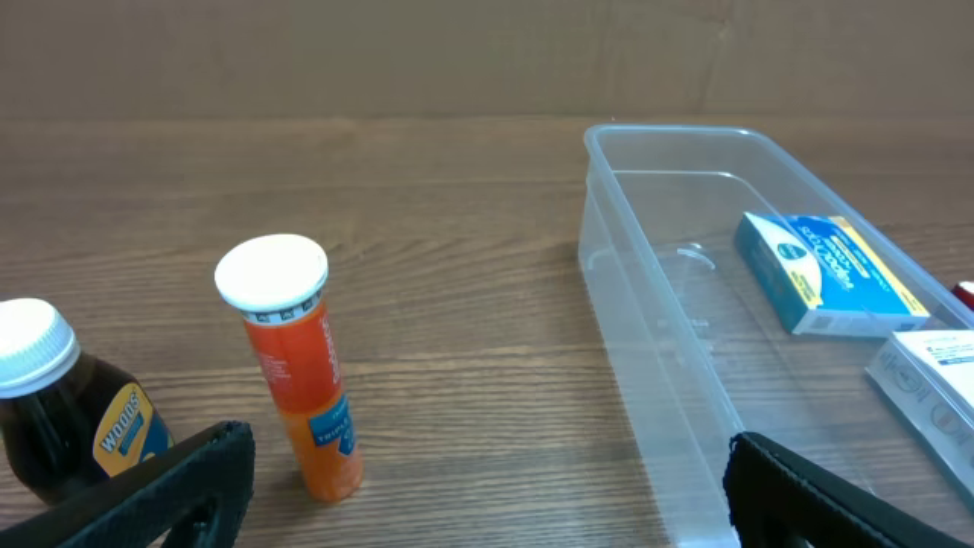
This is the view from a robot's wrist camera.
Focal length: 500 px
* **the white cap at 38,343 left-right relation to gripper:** left
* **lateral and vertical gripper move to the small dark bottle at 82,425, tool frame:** 5.8 inches left and 2.2 inches down
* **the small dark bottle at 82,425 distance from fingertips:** 6.7 inches
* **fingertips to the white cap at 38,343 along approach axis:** 2.5 inches
